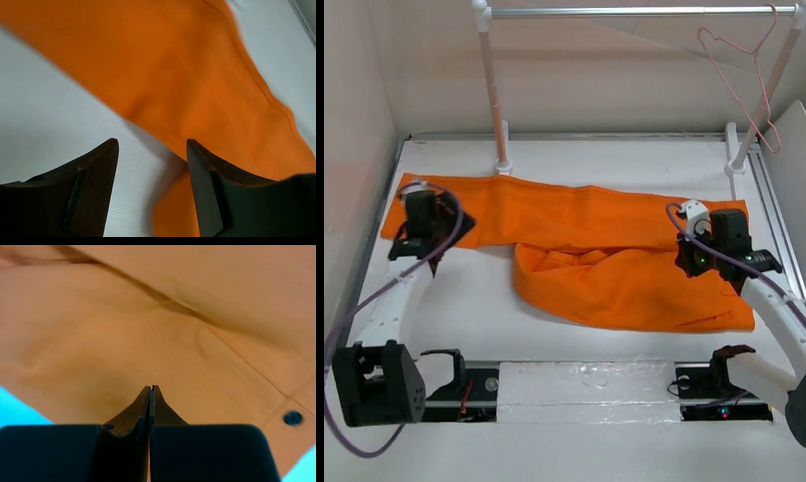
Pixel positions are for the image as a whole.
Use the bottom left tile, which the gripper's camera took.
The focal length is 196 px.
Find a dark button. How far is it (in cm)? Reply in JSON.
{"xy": [293, 417], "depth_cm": 23.9}
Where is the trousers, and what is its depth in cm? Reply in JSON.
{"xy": [148, 319], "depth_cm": 24.0}
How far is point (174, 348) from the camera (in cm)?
24.2
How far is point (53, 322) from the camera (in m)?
0.250
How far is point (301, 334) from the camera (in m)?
0.224
